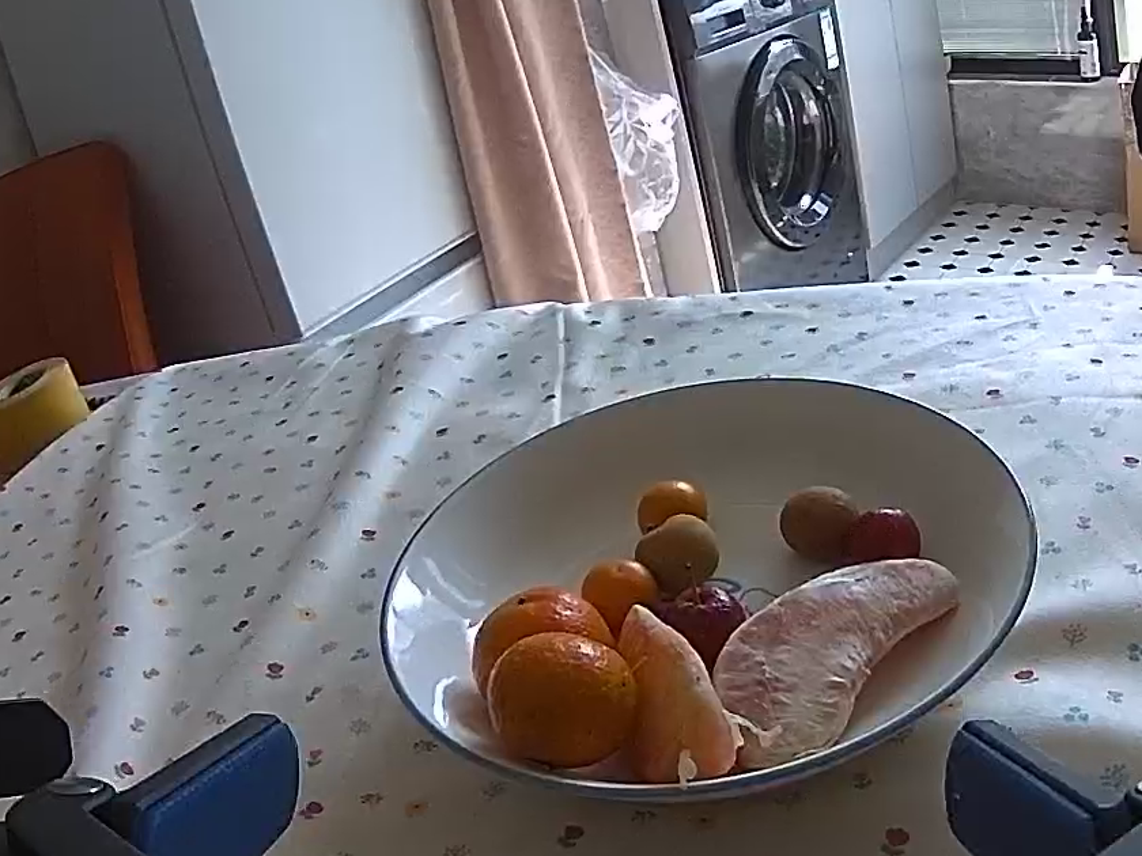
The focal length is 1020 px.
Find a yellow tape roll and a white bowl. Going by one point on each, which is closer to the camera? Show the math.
Yellow tape roll: pixel (34, 408), depth ≈ 60.8 cm
White bowl: pixel (861, 428), depth ≈ 36.6 cm
Depths: 36.6 < 60.8
Closer: white bowl
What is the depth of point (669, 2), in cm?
158.6
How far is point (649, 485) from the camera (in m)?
0.39
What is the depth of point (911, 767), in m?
0.27
